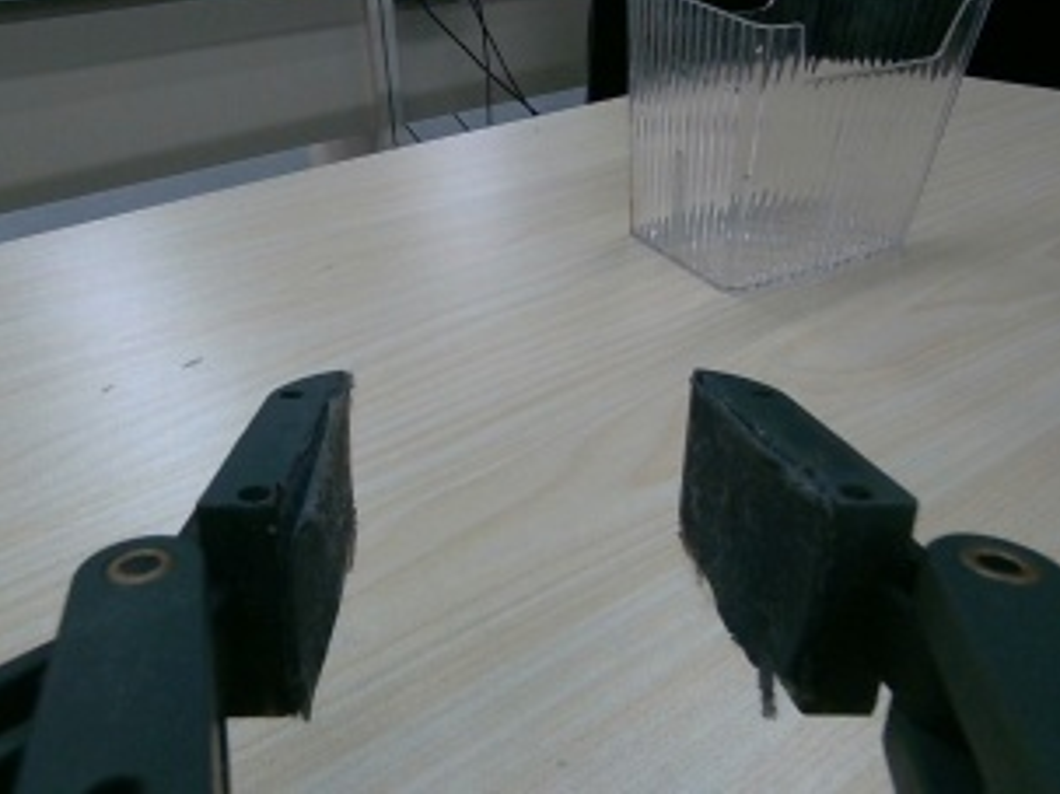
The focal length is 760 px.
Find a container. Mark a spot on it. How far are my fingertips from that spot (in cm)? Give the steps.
Where the fingertips would meet: at (522, 424), depth ~ 11.4 cm
Container: at (799, 50), depth ~ 26.1 cm
Ahead = object depth - fingertip depth = 26.1 - 11.4 = 14.7 cm
Right of the fingertips ~ 10.8 cm
Down from the fingertips ~ -11.9 cm
Straight-line distance = sqrt(ahead**2 + right**2 + down**2) = sqrt(14.7**2 + 10.8**2 + (-11.9)**2) = 21.8 cm
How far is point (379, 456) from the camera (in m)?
0.242
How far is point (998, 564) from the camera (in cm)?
6.6
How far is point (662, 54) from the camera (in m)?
0.301
